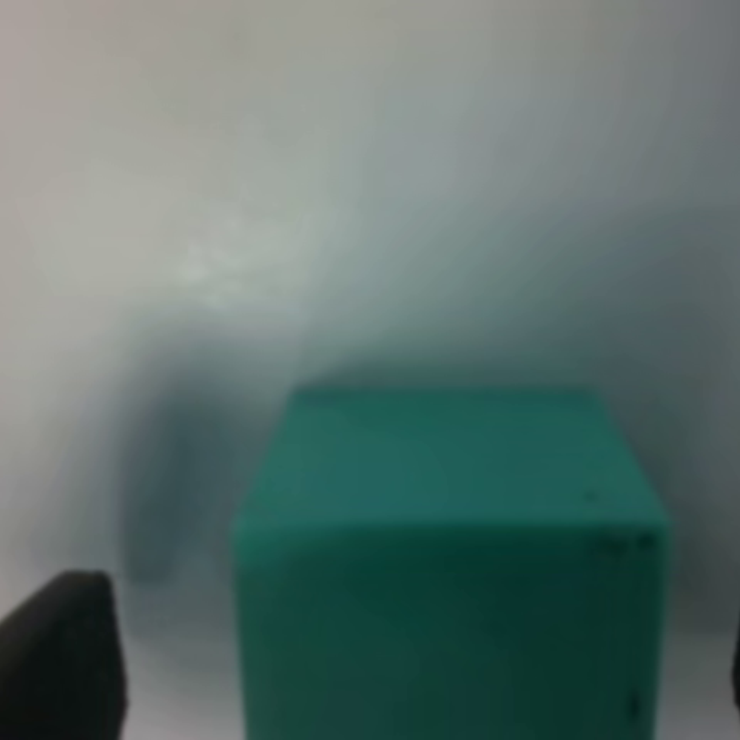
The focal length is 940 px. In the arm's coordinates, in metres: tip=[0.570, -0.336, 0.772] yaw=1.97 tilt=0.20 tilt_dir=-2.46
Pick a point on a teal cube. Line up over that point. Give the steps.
Teal cube: at (446, 526)
Spot straight below the gripper: (408, 605)
Gap right in the image: about 0.004 m
Gap up in the image: about 0.022 m
Image right, in the arm's axes = (cos(yaw), sin(yaw)) = (cos(1.97), sin(1.97)) = (-0.389, 0.921)
Image up, in the arm's axes = (-sin(yaw), cos(yaw)) = (-0.921, -0.389)
Move = gap right * image right + gap up * image up = 0.004 * (-0.389, 0.921) + 0.022 * (-0.921, -0.389) = (-0.022, -0.005) m
Goal = tip + move = (0.570, -0.336) + (-0.022, -0.005) = (0.548, -0.341) m
Length of the move = sqrt((-0.022)^2 + (-0.005)^2) = 0.023 m
Lined up to begin with (within 0.02 m)? 0.023 >= 0.02, so no
